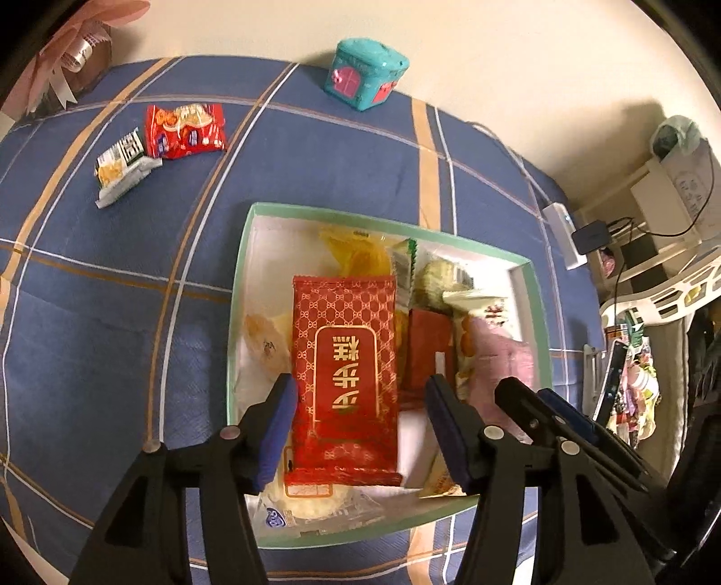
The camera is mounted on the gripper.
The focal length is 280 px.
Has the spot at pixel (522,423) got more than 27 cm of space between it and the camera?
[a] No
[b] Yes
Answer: a
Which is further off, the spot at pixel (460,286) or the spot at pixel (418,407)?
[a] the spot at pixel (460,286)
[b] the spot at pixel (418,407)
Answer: a
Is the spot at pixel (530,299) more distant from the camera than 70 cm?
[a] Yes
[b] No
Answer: b
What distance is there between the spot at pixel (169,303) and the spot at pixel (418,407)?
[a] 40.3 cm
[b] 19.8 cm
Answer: b
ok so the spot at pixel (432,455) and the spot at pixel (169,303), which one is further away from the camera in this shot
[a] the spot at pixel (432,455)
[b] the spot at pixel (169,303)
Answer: a
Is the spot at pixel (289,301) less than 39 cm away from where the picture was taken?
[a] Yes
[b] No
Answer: a
